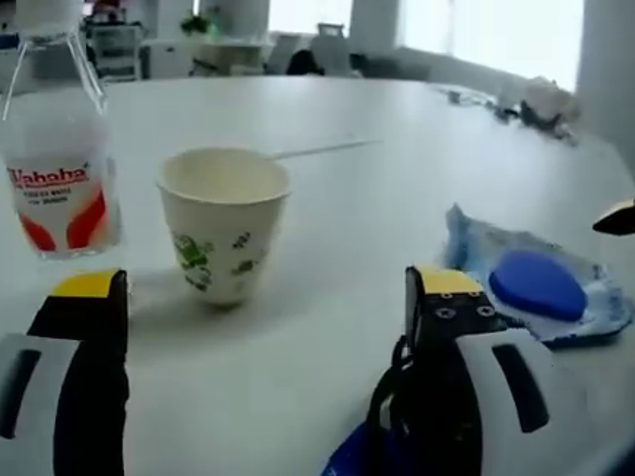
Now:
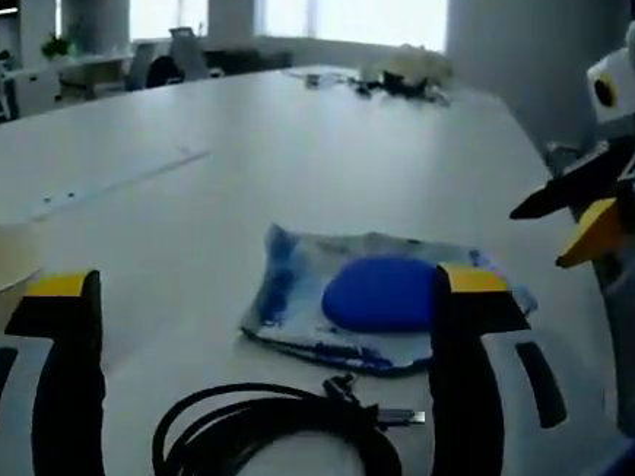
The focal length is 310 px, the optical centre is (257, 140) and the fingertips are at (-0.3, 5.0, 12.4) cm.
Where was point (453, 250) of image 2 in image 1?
[581, 261]
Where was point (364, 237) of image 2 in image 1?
[518, 234]
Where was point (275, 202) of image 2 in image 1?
[427, 199]
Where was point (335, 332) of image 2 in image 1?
[501, 303]
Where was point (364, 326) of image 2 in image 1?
[522, 303]
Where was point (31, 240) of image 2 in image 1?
[274, 165]
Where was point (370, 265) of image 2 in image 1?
[523, 257]
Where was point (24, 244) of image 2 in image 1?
[265, 168]
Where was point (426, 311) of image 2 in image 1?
[565, 301]
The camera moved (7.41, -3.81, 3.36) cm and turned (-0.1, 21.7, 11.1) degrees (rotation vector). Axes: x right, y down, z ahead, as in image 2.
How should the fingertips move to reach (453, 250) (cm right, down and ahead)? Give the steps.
In image 1: (581, 261)
Lens distortion: large, but it has little effect on this depth
Corrected for the turn = (581, 261) rotated by (0.1, -21.7, -11.1) degrees = (411, 192)
Disparity in y = 192 - 250 = -58 px
Pixels from centre = 192 - 140 = 52 px
Depth = (focal length × move down - pixels from centre × move ahead) / disparity = (310 × (-3.81) - 52 × 3.36) / (-58) = (-1181.1 - 174.72) / (-58) = -1355.82 / (-58) = 23.4 cm
Right of the camera ≈ 18.2 cm
Down from the camera ≈ 10.2 cm
Offset = (right, down, depth) - fingertips = (18.2, 10.2, 23.4) - (-0.3, 5.0, 12.4) = (18.5, 5.2, 11.0) cm
Would closing now pinch that exact spot? no
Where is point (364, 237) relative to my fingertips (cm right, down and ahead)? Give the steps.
In image 1: (518, 234)
Lens distortion: large, but it has little effect on this depth
Corrected for the turn = (518, 234) rotated by (0.1, -21.7, -11.1) degrees = (370, 183)
Disparity in y = 183 - 237 = -54 px
Pixels from centre = 183 - 140 = 43 px
Depth = (focal length × move down - pixels from centre × move ahead) / disparity = (310 × (-3.81) - 43 × 3.36) / (-54) = (-1181.1 - 144.48) / (-54) = -1325.58 / (-54) = 24.5 cm
Right of the camera ≈ 9.0 cm
Down from the camera ≈ 8.2 cm
Offset = (right, down, depth) - fingertips = (9.0, 8.2, 24.5) - (-0.3, 5.0, 12.4) = (9.3, 3.2, 12.1) cm
Would closing now pinch that exact spot? no
